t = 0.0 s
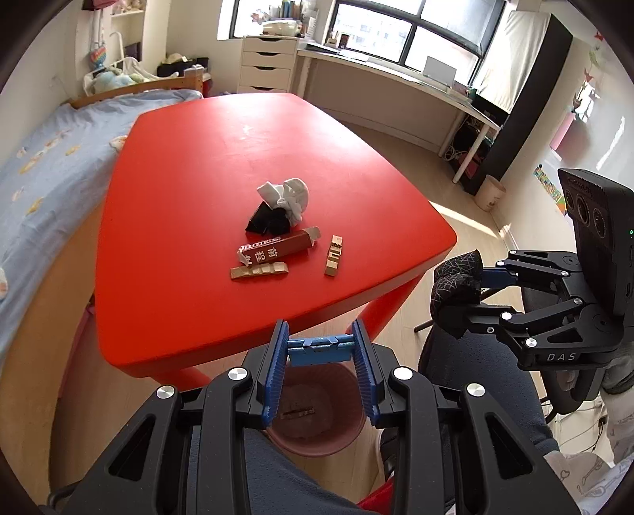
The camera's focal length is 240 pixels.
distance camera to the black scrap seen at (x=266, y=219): 27 centimetres
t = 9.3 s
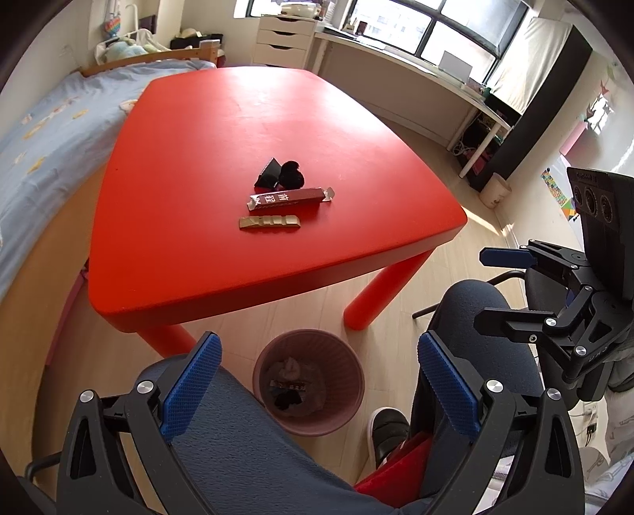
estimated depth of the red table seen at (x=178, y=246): 19 centimetres
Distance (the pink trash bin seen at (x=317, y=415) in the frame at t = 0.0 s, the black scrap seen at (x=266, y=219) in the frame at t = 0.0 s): 53 centimetres
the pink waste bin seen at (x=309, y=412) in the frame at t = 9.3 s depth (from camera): 53 centimetres
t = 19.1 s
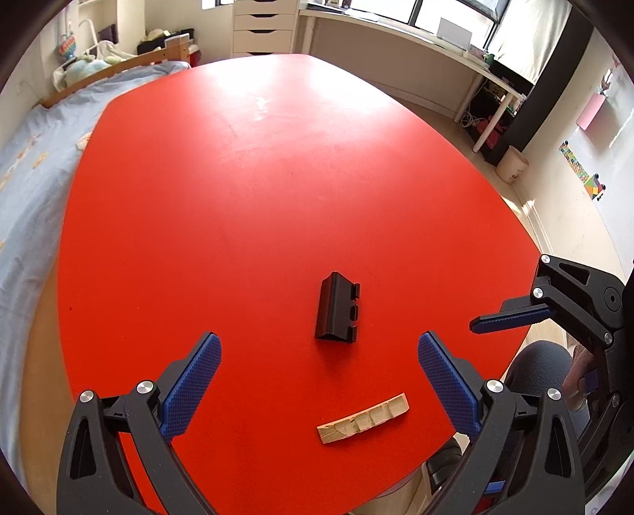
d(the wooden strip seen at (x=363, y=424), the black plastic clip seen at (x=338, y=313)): 7 centimetres
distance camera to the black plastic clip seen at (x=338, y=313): 14 centimetres
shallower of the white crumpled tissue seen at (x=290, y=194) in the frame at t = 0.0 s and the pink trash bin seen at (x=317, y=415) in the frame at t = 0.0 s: the white crumpled tissue
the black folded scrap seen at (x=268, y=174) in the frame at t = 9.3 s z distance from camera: 25 centimetres
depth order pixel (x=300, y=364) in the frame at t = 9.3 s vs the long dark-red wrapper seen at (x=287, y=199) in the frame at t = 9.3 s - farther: pixel (x=300, y=364) in the frame at t = 9.3 s
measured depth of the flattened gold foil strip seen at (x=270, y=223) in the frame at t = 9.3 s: 23 centimetres
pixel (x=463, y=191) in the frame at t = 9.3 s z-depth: 147 centimetres
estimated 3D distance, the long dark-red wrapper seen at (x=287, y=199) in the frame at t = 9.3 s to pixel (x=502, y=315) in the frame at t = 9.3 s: 21 centimetres
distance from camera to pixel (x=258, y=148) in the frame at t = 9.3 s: 30 centimetres
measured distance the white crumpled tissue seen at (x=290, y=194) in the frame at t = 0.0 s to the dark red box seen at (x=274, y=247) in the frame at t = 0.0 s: 7 centimetres
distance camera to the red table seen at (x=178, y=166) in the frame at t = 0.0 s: 33 centimetres
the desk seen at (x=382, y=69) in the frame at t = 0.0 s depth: 114 centimetres
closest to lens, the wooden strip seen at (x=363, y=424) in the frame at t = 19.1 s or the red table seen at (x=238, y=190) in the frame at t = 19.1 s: the wooden strip
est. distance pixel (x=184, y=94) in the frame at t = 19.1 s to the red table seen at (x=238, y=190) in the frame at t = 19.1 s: 29 centimetres
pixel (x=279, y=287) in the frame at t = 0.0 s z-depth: 24 centimetres
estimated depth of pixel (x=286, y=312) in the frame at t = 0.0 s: 23 centimetres
